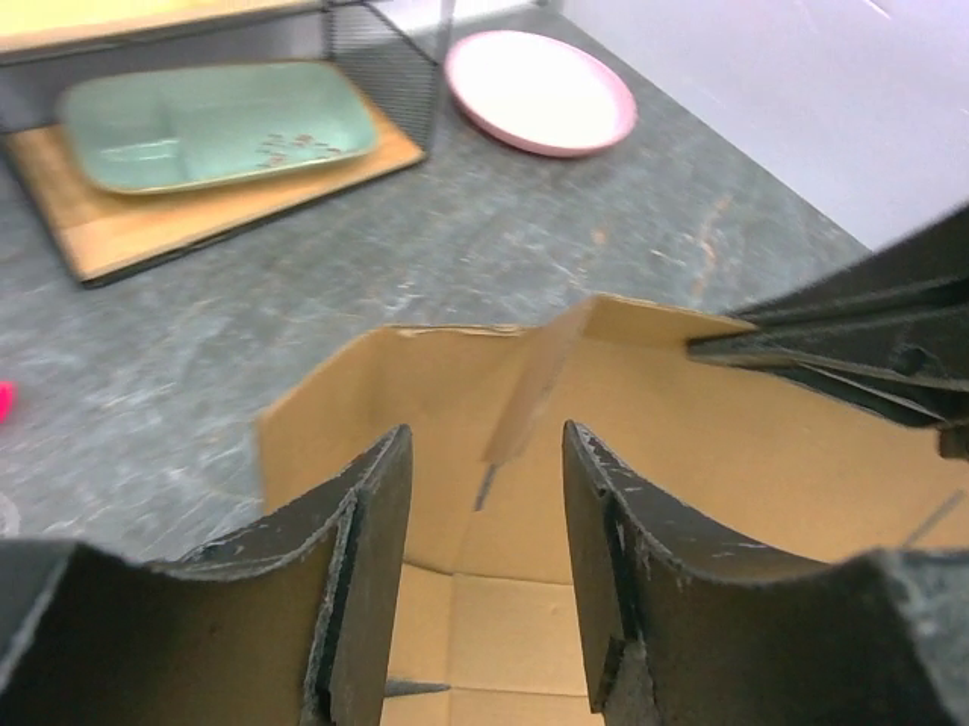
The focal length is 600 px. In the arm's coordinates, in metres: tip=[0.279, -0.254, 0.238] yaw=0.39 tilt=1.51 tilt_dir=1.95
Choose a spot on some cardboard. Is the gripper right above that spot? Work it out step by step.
Cardboard: pixel (809, 475)
Where the gripper would land: (409, 633)
Offset right in the picture ~ 0.167 m
Offset up in the picture ~ 0.045 m
Picture right, in the arm's axes = (cos(yaw), sin(yaw)) = (cos(0.39), sin(0.39)) = (0.925, 0.380)
Picture up, in the arm's axes = (-sin(yaw), cos(yaw)) = (-0.380, 0.925)
Move = offset right * picture right + offset up * picture up = 0.167 * (0.925, 0.380) + 0.045 * (-0.380, 0.925) = (0.137, 0.105) m
Target = tip + move = (0.279, -0.254) + (0.137, 0.105) = (0.416, -0.149) m
Distance to move = sqrt(0.137**2 + 0.105**2) = 0.173 m
Lined up (within 0.02 m)? 0.173 >= 0.02, so no
